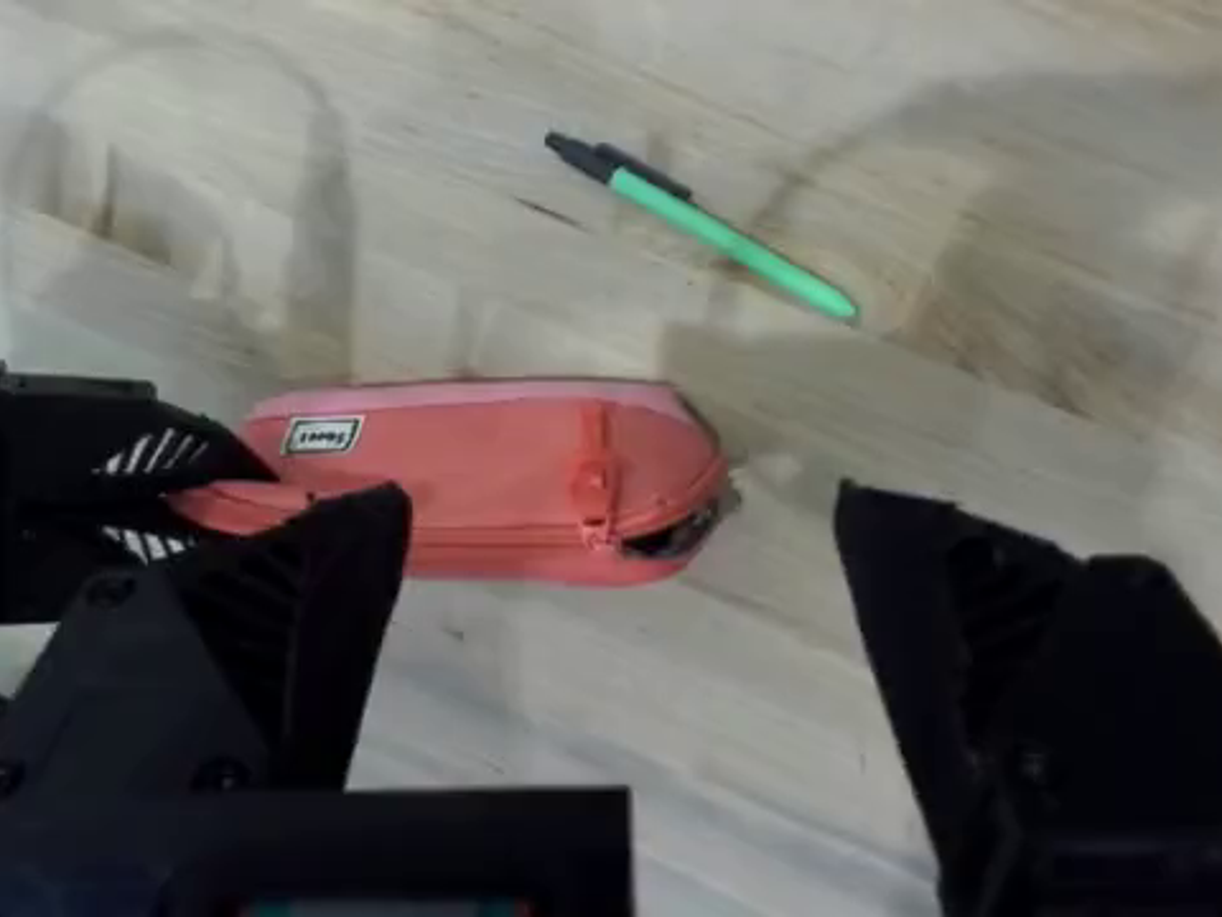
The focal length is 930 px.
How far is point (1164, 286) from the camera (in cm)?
35.2
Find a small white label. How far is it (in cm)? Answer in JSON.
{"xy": [319, 434], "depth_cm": 40.7}
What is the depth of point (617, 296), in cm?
40.4
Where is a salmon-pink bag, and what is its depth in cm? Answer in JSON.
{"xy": [563, 480], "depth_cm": 35.5}
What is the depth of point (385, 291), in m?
0.43
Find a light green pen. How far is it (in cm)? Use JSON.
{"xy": [596, 161], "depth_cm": 38.4}
